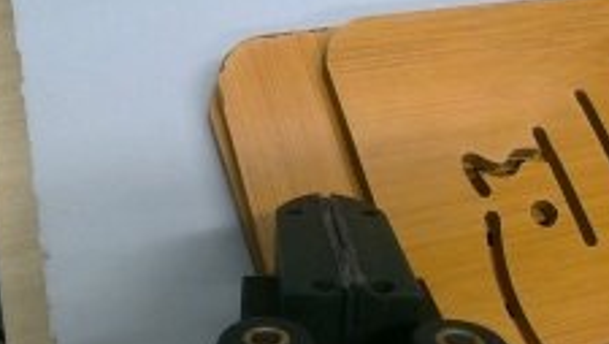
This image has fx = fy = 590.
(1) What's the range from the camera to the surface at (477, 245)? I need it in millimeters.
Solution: about 122 mm
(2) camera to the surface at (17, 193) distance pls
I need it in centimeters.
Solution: about 13.9 cm
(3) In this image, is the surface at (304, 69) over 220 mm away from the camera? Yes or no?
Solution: no
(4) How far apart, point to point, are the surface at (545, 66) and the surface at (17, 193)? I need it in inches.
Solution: about 5.2 in
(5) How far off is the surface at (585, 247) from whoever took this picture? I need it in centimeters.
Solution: about 12.5 cm
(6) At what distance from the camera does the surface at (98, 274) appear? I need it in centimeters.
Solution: about 11.8 cm
